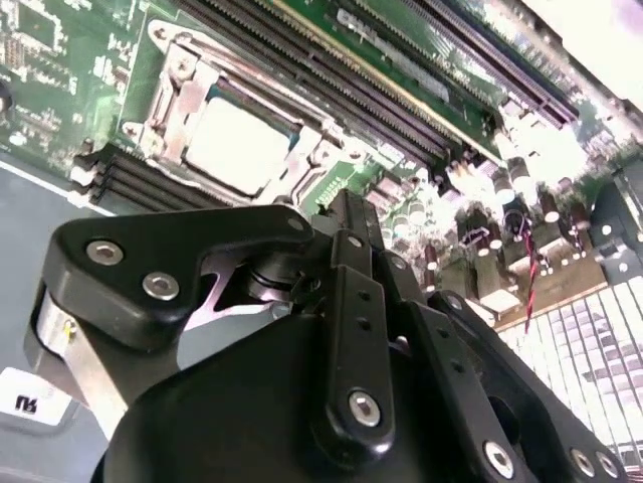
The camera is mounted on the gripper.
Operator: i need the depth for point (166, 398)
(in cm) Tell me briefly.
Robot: The z-distance from the camera to point (166, 398) is 5.7 cm.
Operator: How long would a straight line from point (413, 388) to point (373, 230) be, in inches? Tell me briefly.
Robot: The real-world distance between point (413, 388) and point (373, 230) is approximately 2.7 in.
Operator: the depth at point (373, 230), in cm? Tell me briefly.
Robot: The z-distance from the camera to point (373, 230) is 13.9 cm.
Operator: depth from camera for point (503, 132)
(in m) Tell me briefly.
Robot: In this image, the depth of point (503, 132) is roughly 0.149 m.
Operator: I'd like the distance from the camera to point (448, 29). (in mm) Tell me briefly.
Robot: From the viewpoint of this photo, point (448, 29) is 130 mm away.
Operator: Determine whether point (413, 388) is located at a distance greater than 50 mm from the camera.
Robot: Yes.
